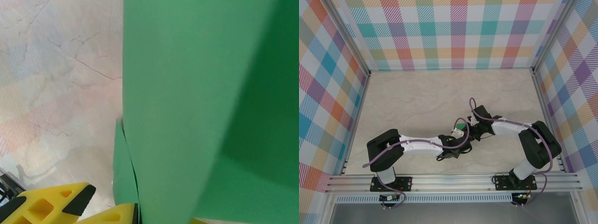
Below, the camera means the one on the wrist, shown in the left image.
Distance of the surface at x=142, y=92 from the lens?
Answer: 9.8 centimetres
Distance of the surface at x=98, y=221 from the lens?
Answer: 7.3 centimetres
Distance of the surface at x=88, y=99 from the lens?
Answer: 15.9 centimetres
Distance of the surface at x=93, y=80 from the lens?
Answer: 14.6 centimetres
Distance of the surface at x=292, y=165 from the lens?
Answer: 8.0 centimetres
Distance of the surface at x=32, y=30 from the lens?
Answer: 16.7 centimetres
